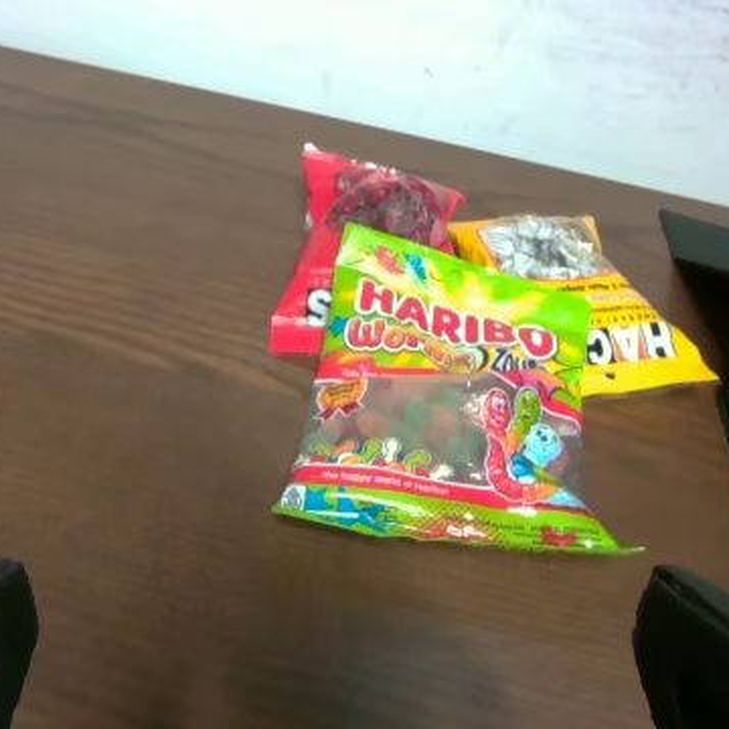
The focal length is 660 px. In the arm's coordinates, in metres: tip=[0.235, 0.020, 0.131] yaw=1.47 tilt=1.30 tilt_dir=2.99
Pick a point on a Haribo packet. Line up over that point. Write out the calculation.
Haribo packet: pixel (458, 408)
Spot straight below the gripper: below the image
Error right in the image ≈ 0.080 m
Error up in the image ≈ 0.163 m
Image right, in the arm's axes = (cos(yaw), sin(yaw)) = (cos(1.47), sin(1.47)) = (0.101, 0.995)
Image up, in the arm's axes = (-sin(yaw), cos(yaw)) = (-0.995, 0.101)
Move = error right × image right + error up × image up = 0.080 × (0.101, 0.995) + 0.163 × (-0.995, 0.101) = (-0.154, 0.096) m
Target = tip + move = (0.235, 0.020) + (-0.154, 0.096) = (0.081, 0.116) m
Length of the move = √((-0.154)² + 0.096²) = 0.181 m
Lined up already (within 0.02 m)? 0.181 ≥ 0.02, so no
